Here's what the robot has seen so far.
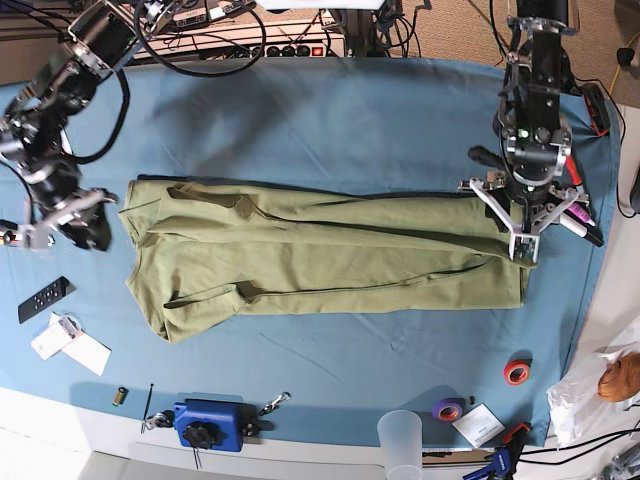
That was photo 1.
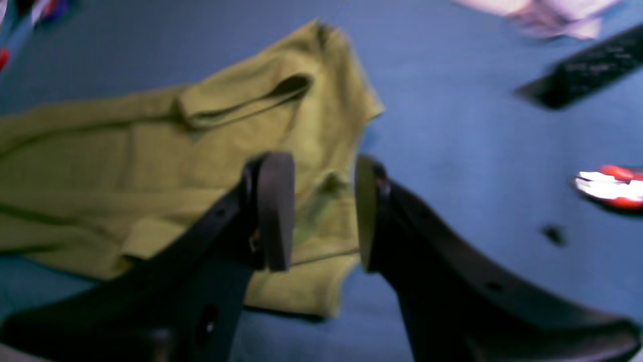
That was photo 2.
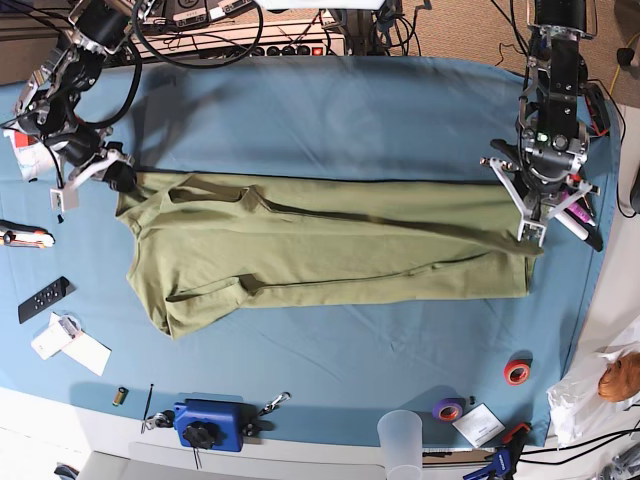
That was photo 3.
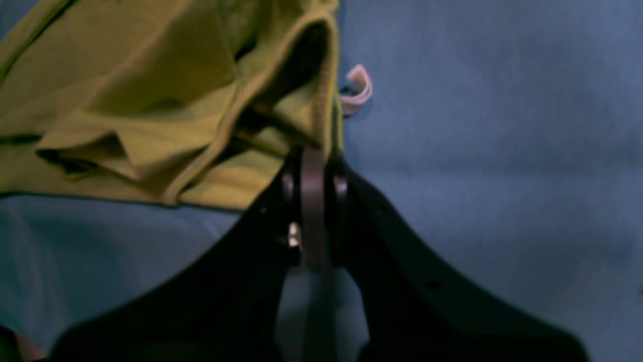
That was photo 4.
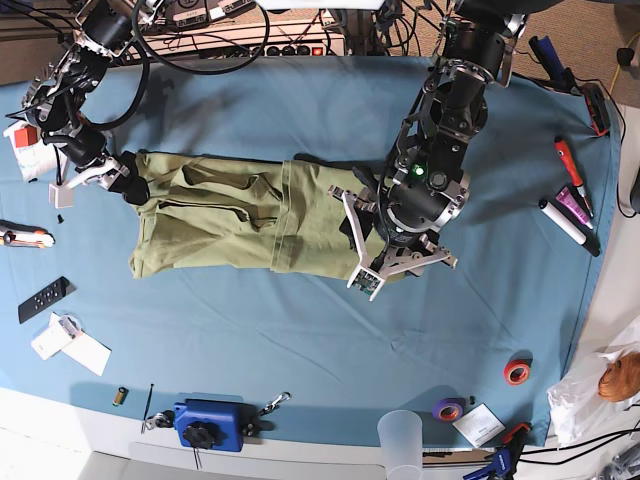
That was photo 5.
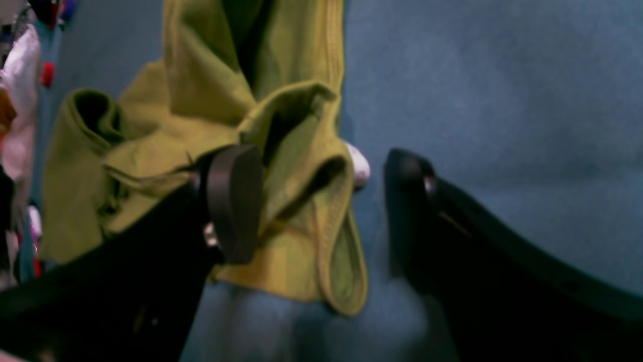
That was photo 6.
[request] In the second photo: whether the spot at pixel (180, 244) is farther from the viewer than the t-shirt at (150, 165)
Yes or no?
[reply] no
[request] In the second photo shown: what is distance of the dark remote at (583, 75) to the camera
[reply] Roughly 8.7 in from the viewpoint.
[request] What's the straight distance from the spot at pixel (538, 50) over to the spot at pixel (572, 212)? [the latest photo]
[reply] About 2.2 in apart.
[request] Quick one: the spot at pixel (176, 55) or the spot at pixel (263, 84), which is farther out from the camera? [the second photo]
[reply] It would be the spot at pixel (176, 55).
